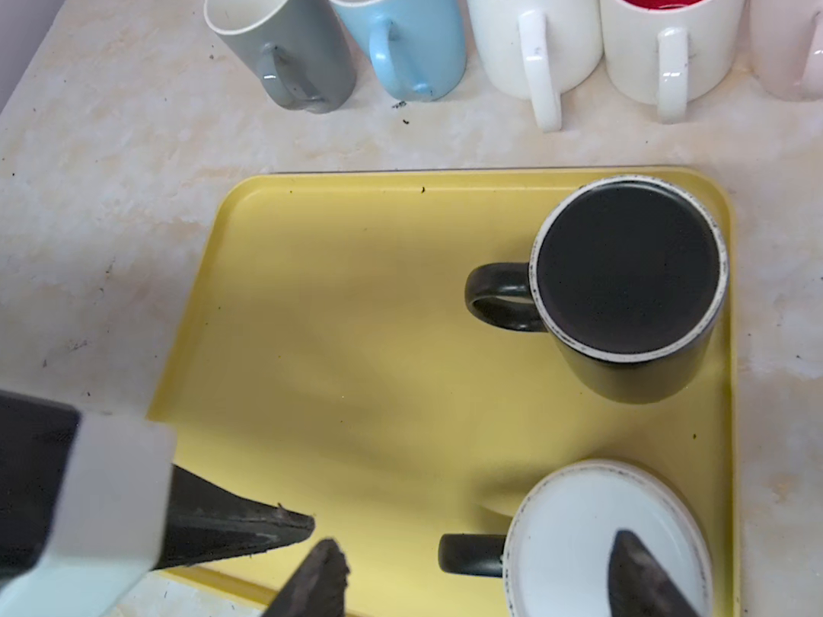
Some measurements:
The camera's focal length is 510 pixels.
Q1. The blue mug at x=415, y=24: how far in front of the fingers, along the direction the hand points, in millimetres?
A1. 304 mm forward.

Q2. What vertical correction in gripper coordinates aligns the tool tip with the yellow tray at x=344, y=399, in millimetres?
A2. Go 132 mm down.

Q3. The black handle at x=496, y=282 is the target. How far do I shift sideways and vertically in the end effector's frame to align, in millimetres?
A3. Shift 8 mm right and 26 mm down.

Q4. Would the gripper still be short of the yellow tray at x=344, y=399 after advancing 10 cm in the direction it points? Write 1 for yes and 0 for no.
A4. 1

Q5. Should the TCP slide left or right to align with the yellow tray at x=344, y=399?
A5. The answer is left.

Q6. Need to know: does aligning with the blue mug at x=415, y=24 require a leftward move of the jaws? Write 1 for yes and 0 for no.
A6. 1

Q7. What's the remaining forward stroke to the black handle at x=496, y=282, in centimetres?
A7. About 16.0 cm, forward only.

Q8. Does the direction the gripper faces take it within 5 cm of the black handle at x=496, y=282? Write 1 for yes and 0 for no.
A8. 1

